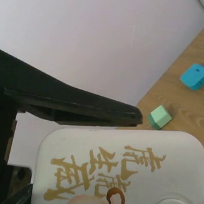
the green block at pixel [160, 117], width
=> 4.8 centimetres
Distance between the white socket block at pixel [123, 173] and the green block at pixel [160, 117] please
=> 46.2 centimetres
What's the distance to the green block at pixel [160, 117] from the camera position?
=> 53.0 centimetres
